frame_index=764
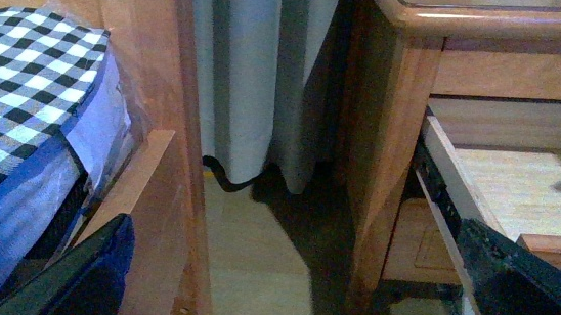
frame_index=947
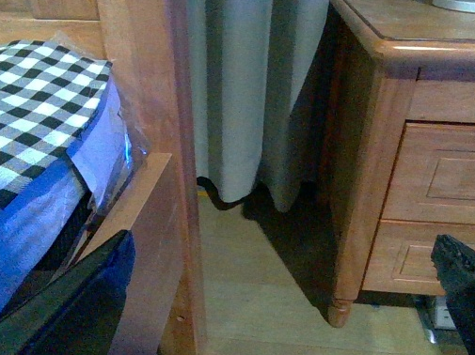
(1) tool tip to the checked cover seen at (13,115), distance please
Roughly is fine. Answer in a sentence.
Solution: The gap is 22 cm.
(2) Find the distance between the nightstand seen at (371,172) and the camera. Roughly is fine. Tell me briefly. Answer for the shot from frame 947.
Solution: 46 cm, roughly.
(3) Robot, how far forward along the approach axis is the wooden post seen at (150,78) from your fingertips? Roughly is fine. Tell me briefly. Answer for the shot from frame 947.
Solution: Approx. 25 cm.
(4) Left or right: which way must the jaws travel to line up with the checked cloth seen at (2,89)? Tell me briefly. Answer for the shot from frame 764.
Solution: Left, no doubt.
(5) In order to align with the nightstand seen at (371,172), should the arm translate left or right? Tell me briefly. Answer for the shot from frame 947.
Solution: Right, that's it.
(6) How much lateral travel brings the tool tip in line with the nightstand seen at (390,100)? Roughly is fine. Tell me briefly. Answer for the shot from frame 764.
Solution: 14 cm right or so.
